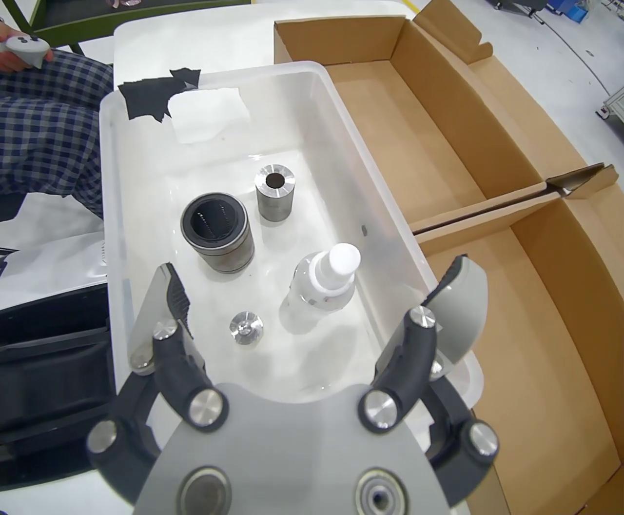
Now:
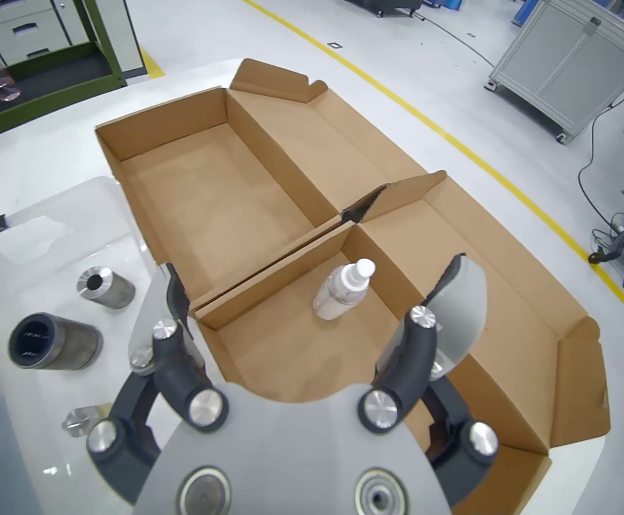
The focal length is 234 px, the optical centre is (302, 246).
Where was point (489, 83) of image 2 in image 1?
[602, 109]
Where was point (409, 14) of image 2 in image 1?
[528, 14]
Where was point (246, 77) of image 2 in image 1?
[432, 14]
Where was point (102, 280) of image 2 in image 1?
[284, 181]
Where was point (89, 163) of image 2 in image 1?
[245, 67]
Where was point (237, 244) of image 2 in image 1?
[400, 188]
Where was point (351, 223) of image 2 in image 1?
[555, 196]
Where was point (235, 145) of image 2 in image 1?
[398, 85]
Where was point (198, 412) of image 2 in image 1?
on the gripper
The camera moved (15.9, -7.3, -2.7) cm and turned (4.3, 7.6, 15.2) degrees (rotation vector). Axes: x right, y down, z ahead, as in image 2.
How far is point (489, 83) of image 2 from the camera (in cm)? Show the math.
In image 1: (602, 109)
Lens distortion: too large to triangulate
Depth ≈ 220.8 cm
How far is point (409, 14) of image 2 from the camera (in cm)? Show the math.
In image 1: (528, 14)
Lens distortion: too large to triangulate
Depth ≈ 293.9 cm
